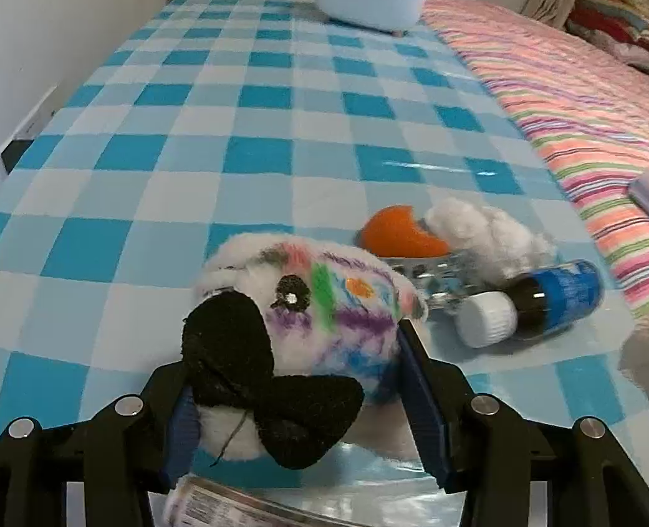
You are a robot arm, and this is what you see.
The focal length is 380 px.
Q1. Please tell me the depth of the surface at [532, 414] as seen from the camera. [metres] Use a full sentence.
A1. The estimated depth of the surface at [532, 414] from the camera is 0.197 m.

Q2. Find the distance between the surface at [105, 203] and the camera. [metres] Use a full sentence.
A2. The surface at [105, 203] has a depth from the camera of 0.255 m.

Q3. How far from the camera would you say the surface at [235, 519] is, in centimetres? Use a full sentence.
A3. The surface at [235, 519] lies at roughly 12.5 cm from the camera.

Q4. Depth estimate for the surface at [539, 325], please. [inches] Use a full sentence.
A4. The surface at [539, 325] is at a depth of 8.1 in.

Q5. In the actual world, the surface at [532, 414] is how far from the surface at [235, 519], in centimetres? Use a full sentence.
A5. A straight line from the surface at [532, 414] to the surface at [235, 519] would be 17.5 cm long.

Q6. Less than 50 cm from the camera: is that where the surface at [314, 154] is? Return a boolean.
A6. True

